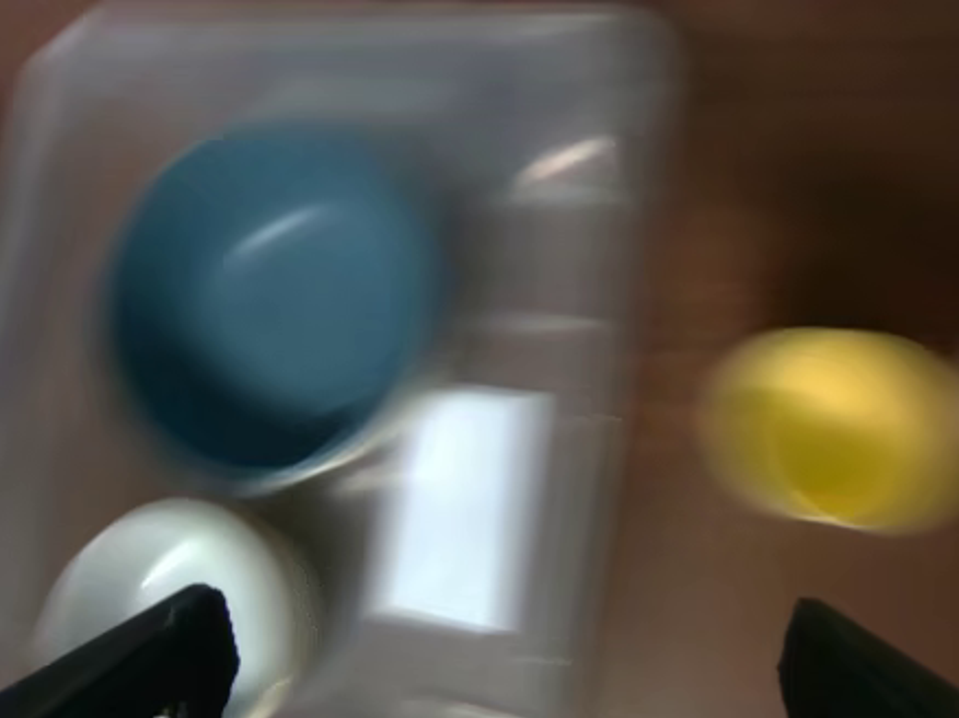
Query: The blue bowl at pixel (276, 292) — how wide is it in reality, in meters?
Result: About 0.164 meters
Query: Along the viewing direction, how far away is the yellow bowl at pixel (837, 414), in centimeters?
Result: About 27.9 centimeters
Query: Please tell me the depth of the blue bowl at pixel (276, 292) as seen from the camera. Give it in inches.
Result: About 15.2 inches
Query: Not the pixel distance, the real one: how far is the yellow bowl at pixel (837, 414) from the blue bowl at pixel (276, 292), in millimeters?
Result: About 282 millimeters
